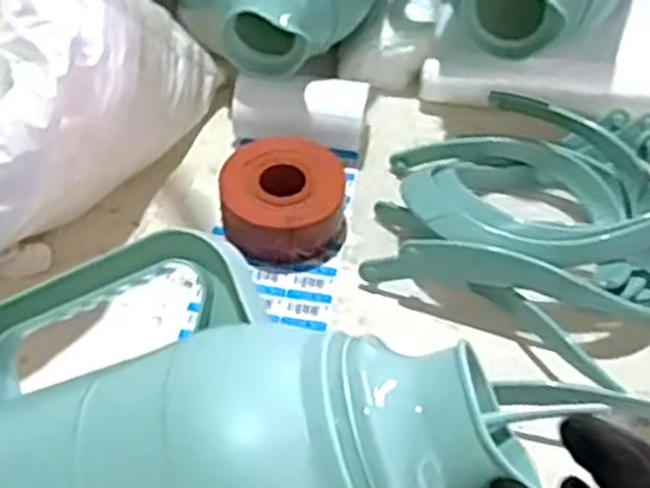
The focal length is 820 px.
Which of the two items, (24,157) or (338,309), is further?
(338,309)

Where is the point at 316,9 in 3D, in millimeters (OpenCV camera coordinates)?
(-8, -190, 686)

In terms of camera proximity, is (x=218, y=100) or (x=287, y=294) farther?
(x=218, y=100)

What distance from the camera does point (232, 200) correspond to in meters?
0.634

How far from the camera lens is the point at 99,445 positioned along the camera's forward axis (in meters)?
0.307

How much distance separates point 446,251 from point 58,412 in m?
0.368

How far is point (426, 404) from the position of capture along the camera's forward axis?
1.015 feet

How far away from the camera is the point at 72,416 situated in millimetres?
329

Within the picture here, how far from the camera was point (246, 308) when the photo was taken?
1.168 ft

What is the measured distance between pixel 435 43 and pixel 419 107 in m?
0.057

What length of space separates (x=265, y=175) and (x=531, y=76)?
24.9 centimetres

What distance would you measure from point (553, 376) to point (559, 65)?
292mm

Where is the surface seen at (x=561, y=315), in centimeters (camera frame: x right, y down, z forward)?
(17.8, 5.4, 63.1)

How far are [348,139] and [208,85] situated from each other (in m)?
0.141

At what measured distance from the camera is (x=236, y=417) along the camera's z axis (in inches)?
12.51

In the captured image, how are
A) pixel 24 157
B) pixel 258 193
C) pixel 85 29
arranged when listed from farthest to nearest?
pixel 258 193 → pixel 85 29 → pixel 24 157

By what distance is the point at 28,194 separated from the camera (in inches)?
20.62

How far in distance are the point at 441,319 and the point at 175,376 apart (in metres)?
0.335

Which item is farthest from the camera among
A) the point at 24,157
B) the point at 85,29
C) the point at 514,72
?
the point at 514,72

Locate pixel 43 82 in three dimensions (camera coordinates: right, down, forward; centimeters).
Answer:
(-17.3, -9.9, 50.4)

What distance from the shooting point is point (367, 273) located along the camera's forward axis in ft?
2.062

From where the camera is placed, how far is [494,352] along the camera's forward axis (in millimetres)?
600

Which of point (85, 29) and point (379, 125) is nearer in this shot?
point (85, 29)
